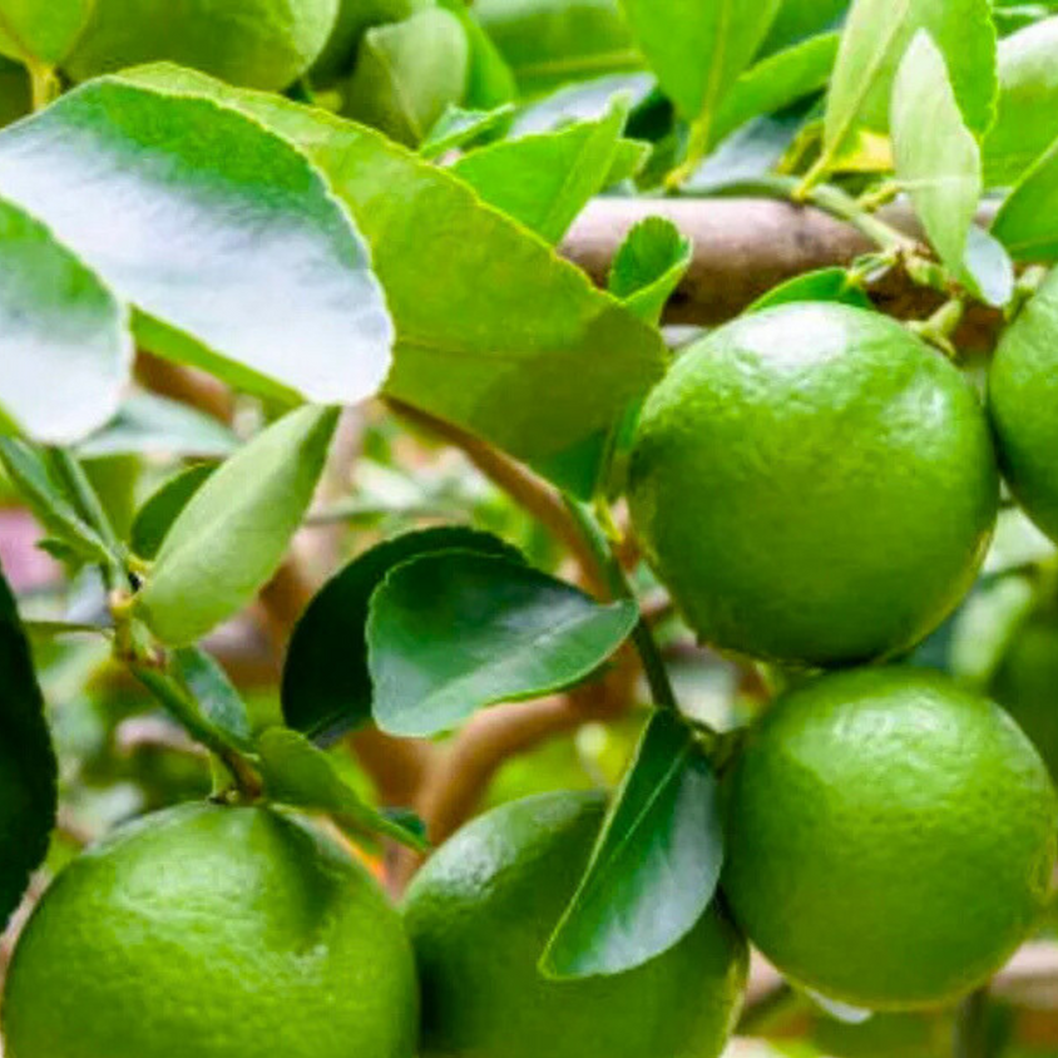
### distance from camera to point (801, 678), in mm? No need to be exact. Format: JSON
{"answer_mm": 450}

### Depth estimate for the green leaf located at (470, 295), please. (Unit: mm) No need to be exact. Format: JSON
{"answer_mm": 397}

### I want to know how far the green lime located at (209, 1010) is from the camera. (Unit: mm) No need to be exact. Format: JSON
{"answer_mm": 403}

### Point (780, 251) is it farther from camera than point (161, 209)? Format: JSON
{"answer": true}

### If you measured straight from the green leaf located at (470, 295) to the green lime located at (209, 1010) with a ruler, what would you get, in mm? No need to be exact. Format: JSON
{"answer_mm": 90}

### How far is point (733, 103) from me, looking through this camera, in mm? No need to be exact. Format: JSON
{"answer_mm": 499}

